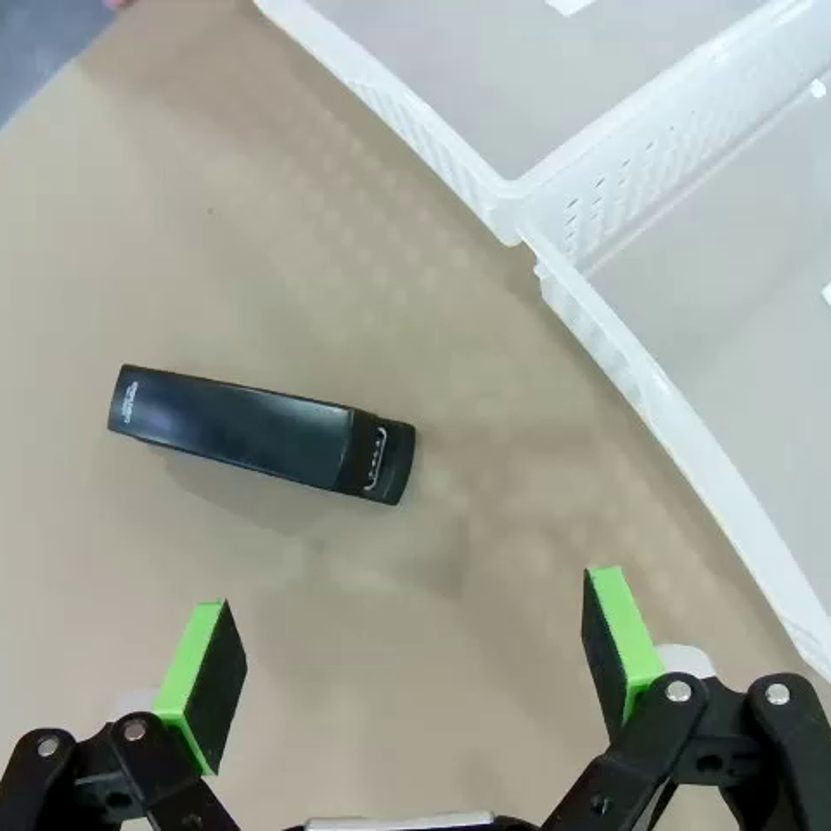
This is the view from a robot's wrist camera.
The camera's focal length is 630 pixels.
The breadth of the small black stapler is about 1 inch.
The baskets lies at roughly 6 inches from the camera.
Physically, the small black stapler is about 5 inches in length.
The range from the camera to the small black stapler is 8 inches.
